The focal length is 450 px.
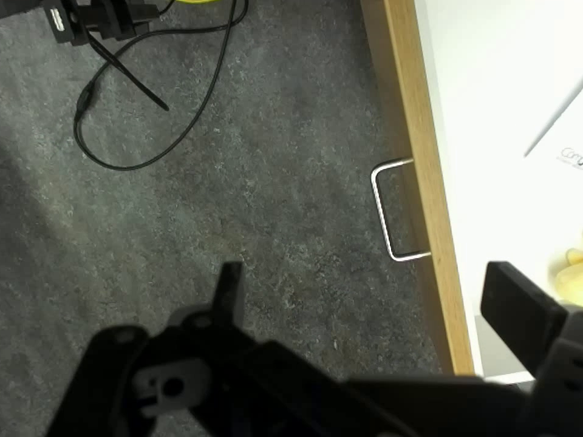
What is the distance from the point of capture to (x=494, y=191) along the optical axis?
44.6 cm

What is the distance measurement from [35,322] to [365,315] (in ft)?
4.020

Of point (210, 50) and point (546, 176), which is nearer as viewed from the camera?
point (546, 176)

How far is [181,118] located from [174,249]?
0.443 meters

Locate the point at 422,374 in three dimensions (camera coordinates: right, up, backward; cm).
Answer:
(45.2, -54.1, -156.4)

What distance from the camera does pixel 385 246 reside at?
1.356 meters

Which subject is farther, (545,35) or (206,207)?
(206,207)

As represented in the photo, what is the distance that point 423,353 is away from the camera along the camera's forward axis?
5.022ft

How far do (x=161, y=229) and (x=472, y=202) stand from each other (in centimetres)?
113.0

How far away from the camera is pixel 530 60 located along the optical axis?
0.394 metres

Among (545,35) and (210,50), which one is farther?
(210,50)

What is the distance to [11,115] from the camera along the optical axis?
1266 mm

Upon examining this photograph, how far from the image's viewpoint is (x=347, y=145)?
122.9 centimetres

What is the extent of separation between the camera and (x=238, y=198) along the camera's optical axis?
1.332 metres

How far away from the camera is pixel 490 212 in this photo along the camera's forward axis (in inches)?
17.94

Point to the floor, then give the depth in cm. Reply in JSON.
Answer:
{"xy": [279, 182], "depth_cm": 129.7}

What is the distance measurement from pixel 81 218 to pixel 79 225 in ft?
0.091

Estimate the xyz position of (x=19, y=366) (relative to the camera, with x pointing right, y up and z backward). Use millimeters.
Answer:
(-1103, -599, -1762)

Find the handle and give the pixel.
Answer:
(381, 212)
